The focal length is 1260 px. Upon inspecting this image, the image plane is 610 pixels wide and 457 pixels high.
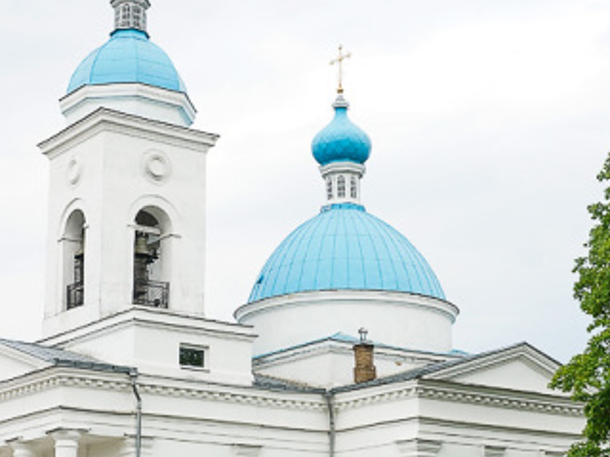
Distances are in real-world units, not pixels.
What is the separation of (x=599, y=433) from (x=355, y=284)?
12753 millimetres

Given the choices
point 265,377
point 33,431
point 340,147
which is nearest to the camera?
point 33,431

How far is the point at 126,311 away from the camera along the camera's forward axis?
2797 centimetres

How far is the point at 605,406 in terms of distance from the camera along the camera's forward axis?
2287 cm

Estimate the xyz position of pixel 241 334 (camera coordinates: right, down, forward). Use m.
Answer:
(-1.52, 2.52, 29.77)

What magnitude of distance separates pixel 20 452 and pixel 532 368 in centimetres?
1273

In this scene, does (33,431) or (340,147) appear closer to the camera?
(33,431)

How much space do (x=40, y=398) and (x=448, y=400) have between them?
30.8ft

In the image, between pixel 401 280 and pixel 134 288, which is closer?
pixel 134 288

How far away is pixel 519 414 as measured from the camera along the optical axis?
3076 centimetres

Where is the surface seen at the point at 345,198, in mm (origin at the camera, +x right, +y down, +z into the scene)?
(1241, -892, 38923)

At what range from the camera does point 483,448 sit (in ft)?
97.7

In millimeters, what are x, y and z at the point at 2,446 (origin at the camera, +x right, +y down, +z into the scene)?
(-6858, 4948, 27920)

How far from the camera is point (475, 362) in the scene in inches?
1177

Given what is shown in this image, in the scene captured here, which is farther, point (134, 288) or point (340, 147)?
point (340, 147)

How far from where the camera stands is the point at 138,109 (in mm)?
30694

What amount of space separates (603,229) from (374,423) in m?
7.96

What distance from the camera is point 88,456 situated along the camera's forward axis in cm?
2809

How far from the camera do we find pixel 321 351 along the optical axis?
32.7m

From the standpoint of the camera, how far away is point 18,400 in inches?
1080

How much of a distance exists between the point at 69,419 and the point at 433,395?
837cm

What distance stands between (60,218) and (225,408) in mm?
6516

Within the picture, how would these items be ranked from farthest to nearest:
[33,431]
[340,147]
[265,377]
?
[340,147], [265,377], [33,431]
